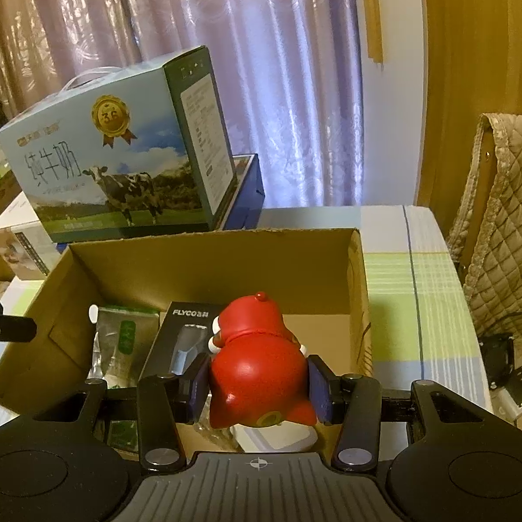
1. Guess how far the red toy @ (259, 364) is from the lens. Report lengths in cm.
About 12.0 centimeters from the camera.
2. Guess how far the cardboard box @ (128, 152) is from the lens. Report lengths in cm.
About 30.2 centimeters from the camera.
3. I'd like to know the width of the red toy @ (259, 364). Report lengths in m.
Best guess: 0.037 meters.
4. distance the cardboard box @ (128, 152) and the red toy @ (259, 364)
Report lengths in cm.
It's about 28.2 centimeters.
